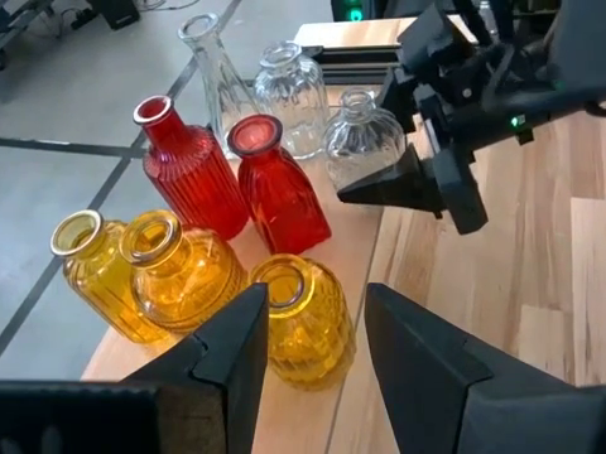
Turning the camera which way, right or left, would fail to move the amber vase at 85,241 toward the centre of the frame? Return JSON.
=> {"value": "right"}
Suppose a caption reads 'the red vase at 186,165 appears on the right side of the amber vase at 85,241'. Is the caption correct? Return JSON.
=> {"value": "yes"}
